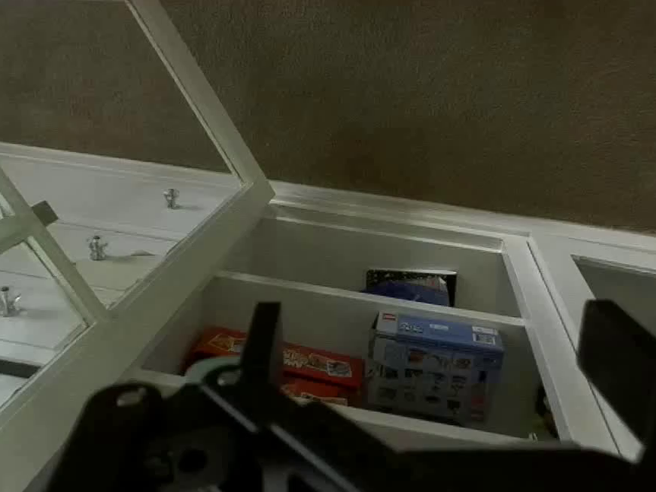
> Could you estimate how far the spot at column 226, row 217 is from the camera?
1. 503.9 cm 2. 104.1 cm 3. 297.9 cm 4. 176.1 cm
2. 104.1 cm
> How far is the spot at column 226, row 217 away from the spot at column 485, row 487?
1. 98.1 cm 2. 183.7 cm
1. 98.1 cm
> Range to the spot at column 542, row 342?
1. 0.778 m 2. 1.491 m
1. 0.778 m
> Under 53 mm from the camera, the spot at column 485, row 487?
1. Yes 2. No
2. No
